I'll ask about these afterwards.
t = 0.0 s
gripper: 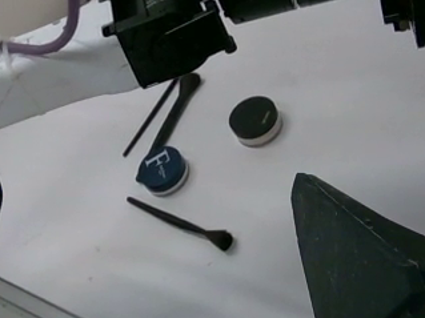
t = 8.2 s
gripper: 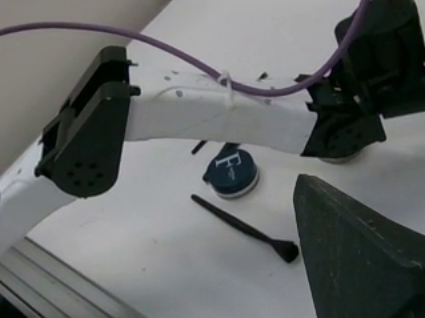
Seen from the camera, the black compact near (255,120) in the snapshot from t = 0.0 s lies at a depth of 65.4 cm.
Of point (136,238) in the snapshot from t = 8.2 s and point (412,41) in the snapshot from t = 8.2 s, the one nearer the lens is point (412,41) in the snapshot from t = 8.2 s.
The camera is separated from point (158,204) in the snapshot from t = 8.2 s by 71.2 cm.
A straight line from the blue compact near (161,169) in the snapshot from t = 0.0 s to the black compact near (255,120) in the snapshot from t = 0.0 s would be 13.3 cm long.
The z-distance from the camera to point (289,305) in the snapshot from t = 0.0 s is 52.9 cm.
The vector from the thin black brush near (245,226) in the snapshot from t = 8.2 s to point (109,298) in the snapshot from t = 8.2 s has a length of 18.7 cm.
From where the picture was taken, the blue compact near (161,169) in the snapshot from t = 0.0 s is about 67.0 cm away.
